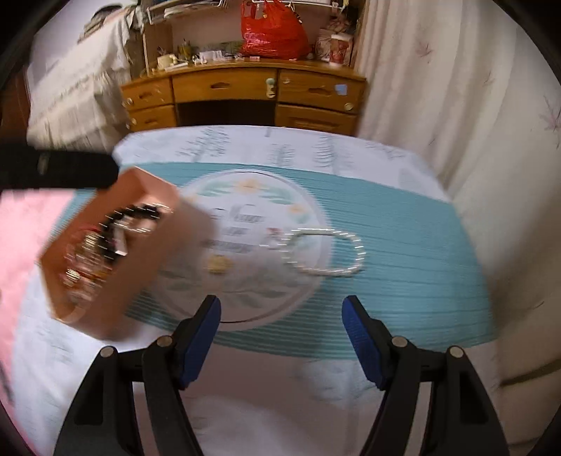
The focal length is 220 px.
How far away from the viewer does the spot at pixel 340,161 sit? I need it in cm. Roughly 30.6 cm
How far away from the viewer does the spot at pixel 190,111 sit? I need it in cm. Roughly 81.2 cm
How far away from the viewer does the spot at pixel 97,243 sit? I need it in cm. Roughly 15.0 cm
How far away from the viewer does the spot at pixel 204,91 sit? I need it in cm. Roughly 72.5 cm
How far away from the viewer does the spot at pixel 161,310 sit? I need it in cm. Roughly 16.1 cm
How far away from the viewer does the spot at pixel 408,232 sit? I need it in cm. Roughly 23.1 cm
